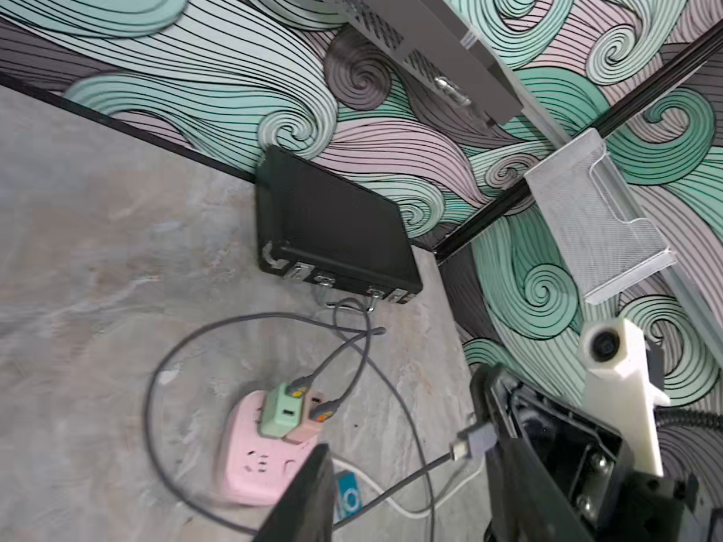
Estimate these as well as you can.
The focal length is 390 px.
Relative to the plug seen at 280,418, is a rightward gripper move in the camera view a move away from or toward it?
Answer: Away from.
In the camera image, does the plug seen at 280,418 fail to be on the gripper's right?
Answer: Yes.
